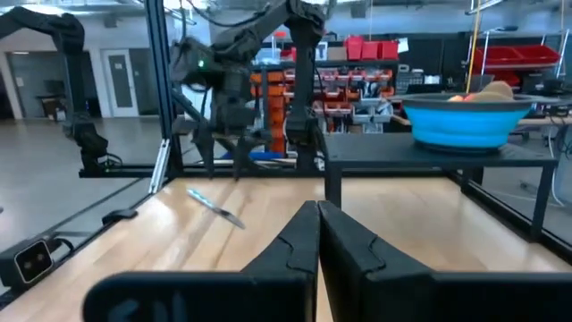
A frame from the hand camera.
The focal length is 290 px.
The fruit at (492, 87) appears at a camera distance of 47.7 cm.
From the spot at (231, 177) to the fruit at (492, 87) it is 60.2 cm.
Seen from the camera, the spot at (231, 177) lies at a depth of 78.1 cm.
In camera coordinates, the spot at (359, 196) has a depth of 64.8 cm.
